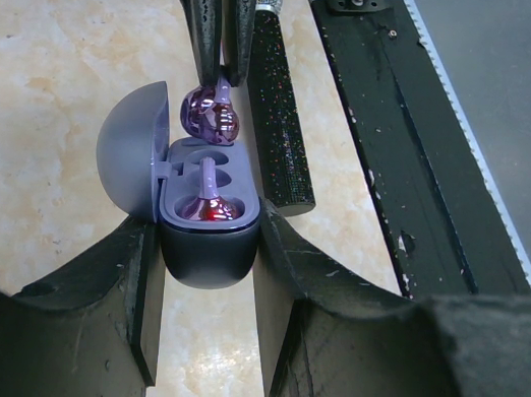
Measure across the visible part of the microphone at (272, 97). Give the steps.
Actual size ≈ 3.8 cm
Edges: (249, 101), (293, 94)
Size in the image = √((293 − 249)² + (101 − 94)²) = 45 px
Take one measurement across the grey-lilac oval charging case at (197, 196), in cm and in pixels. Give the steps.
Actual size ≈ 6.2 cm
Edges: (120, 101), (251, 263)
Size in the image = √((251 − 120)² + (263 − 101)²) = 208 px
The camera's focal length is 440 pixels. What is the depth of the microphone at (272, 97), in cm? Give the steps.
Depth = focal length × actual size ÷ size in the image = 440 × 3.8 ÷ 45 = 37.2 cm
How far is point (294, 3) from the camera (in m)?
0.475
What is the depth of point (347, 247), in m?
0.364
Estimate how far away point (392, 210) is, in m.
0.385
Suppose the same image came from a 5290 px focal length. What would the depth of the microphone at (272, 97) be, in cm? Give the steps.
Depth = focal length × actual size ÷ size in the image = 5290 × 3.8 ÷ 45 = 446.7 cm
